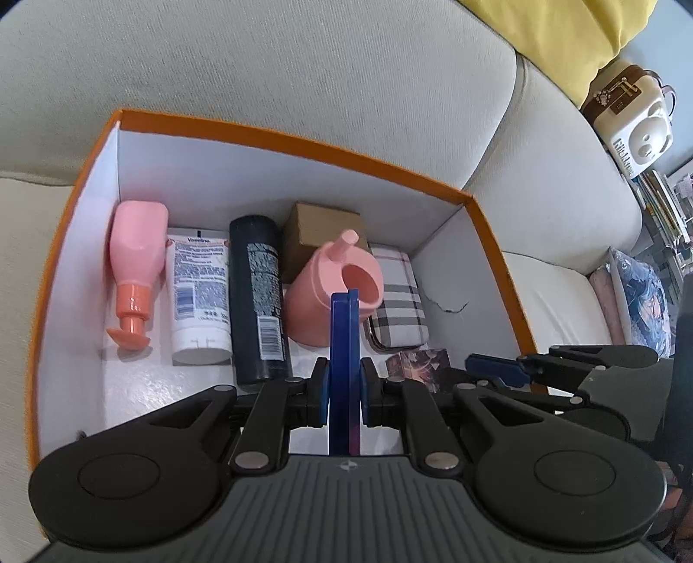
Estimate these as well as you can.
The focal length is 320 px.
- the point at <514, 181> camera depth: 40.4 cm
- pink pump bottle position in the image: <136, 256>
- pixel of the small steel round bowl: no small steel round bowl visible
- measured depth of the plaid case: 29.5 cm
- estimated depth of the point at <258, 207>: 24.1 cm
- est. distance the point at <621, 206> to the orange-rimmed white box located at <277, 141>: 75.8 cm
